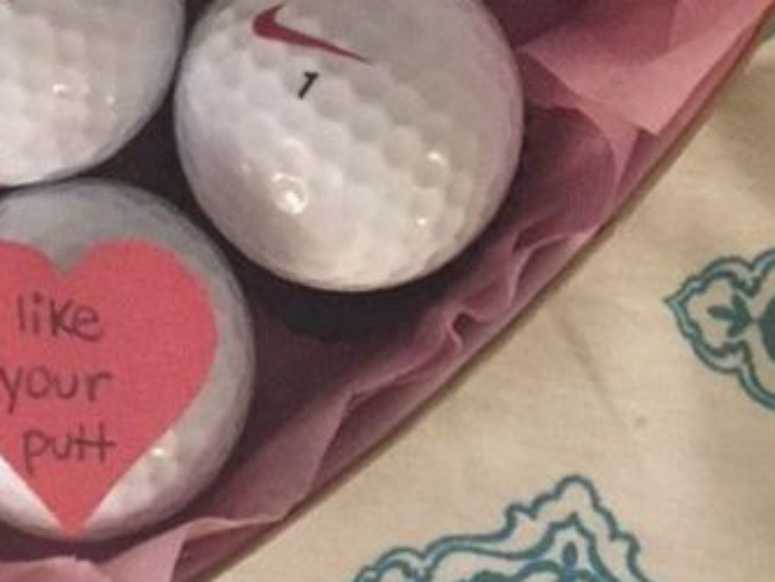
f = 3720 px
> Depth of the white golf ball @ (180, 441) from the viewer? Round it.
44 cm
> Please report the distance between the lens and the spot at (331, 199). Round it.
44 cm
> From this vantage point, how far off is the spot at (82, 341)? Round it.
43 cm
